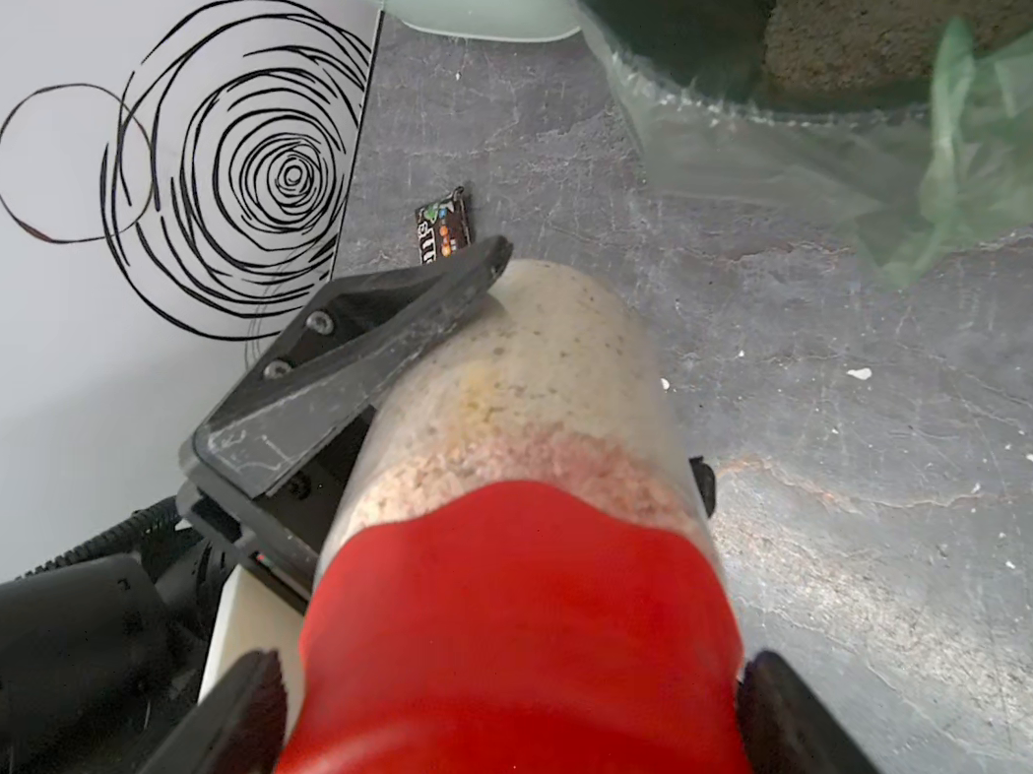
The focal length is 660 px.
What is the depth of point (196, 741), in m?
0.075
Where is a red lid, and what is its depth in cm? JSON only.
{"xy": [515, 758], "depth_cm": 6.9}
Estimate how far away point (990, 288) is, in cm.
32.0
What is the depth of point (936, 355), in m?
0.333
